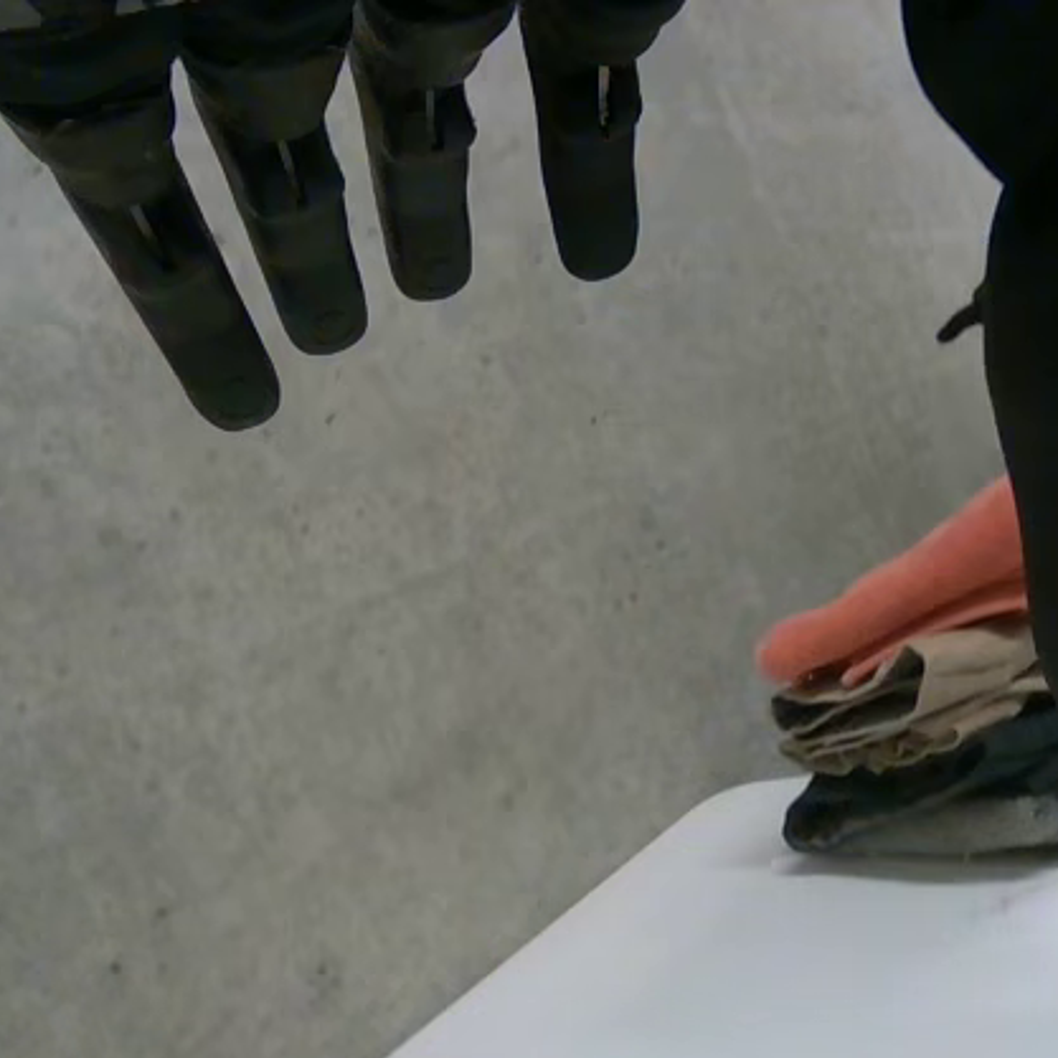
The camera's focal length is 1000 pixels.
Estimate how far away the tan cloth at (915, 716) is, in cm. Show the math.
True size: about 6.0 cm
Edge pixels: (894, 657), (929, 755)
Size in the image = sqrt((929 - 894)^2 + (755 - 657)^2) = 104 px
Distance = focal length * true size / size in the image = 1000 * 6.0 / 104 = 57.7 cm
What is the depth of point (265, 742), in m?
0.686
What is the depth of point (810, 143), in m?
1.421
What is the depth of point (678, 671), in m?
0.993
